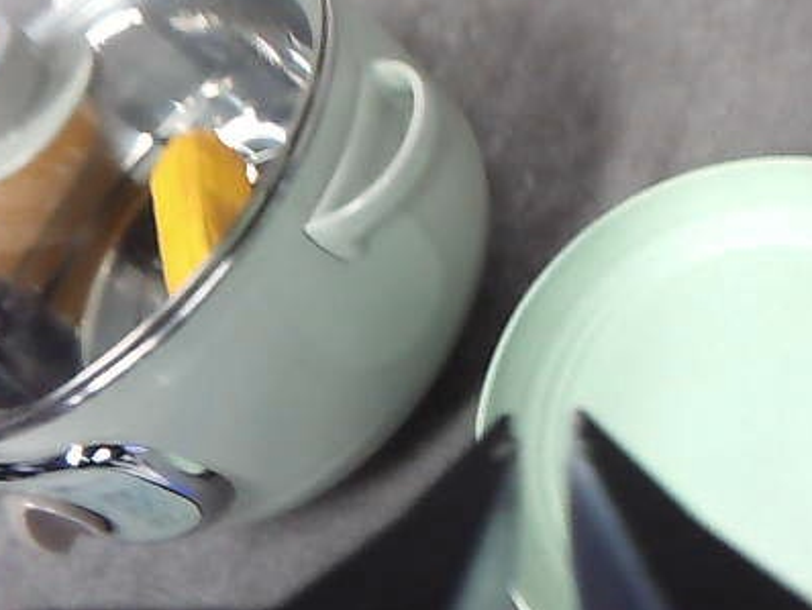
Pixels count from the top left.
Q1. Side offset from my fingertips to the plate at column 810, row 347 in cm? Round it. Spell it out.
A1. right: ten centimetres

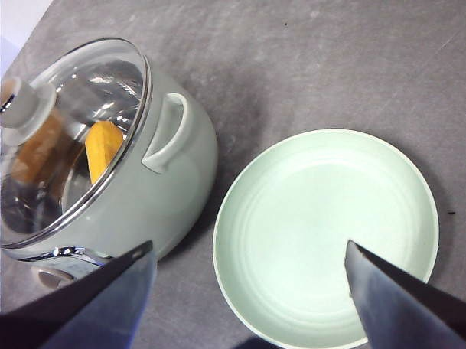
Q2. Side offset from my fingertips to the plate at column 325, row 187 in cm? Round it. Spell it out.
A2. right: seven centimetres

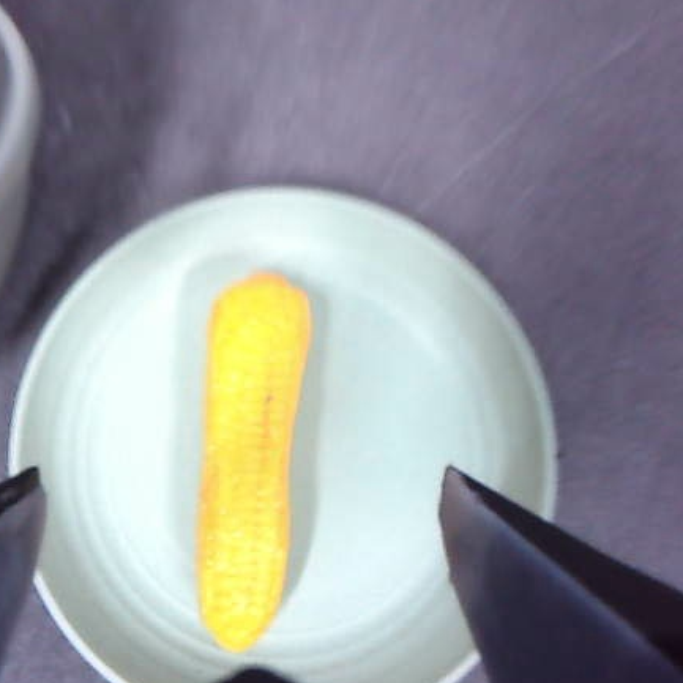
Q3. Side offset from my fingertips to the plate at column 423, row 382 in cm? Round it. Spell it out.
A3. right: seven centimetres

